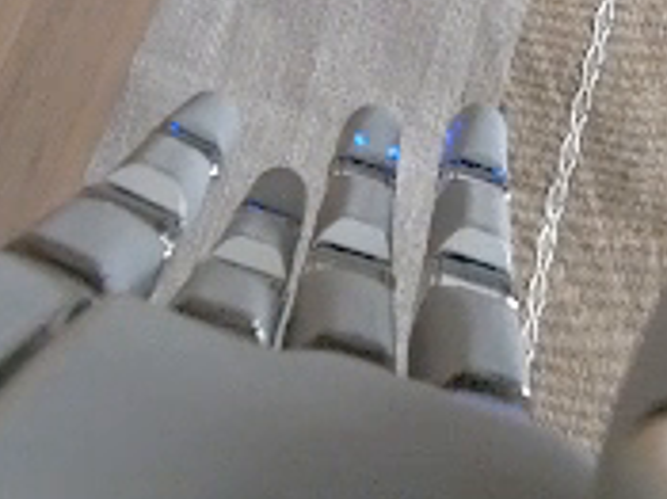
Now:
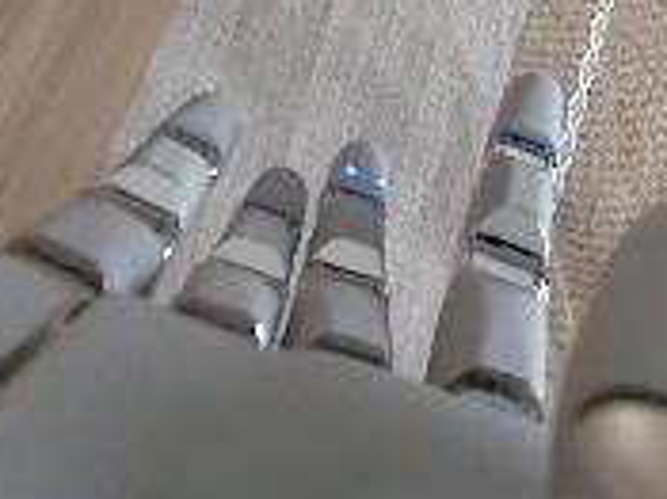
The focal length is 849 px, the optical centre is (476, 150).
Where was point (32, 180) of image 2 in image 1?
[53, 100]
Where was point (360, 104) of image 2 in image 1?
[383, 20]
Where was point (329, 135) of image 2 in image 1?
[351, 57]
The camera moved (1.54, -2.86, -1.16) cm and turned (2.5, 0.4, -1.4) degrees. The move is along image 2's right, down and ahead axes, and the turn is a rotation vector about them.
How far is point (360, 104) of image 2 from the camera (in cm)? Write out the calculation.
Match in image 1: (383, 20)
Lens distortion: small, but non-square pixels can throw off triangulation
Estimated depth ~ 58.0 cm
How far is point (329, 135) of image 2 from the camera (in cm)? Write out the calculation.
Match in image 1: (351, 57)
Lens distortion: small, but non-square pixels can throw off triangulation
Estimated depth ~ 57.2 cm
